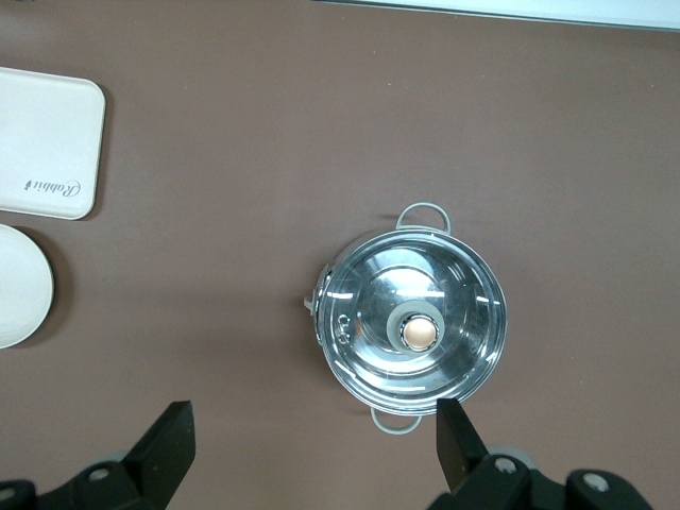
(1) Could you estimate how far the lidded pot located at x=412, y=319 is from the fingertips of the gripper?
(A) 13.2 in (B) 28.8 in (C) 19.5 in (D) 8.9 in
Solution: (A)
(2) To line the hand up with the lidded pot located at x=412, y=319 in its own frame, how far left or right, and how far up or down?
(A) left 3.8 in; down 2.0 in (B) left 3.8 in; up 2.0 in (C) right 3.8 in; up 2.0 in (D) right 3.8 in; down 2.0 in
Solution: (D)
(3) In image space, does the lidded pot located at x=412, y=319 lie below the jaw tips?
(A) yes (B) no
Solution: (B)
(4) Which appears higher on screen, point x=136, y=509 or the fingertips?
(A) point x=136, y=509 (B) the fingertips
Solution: (B)
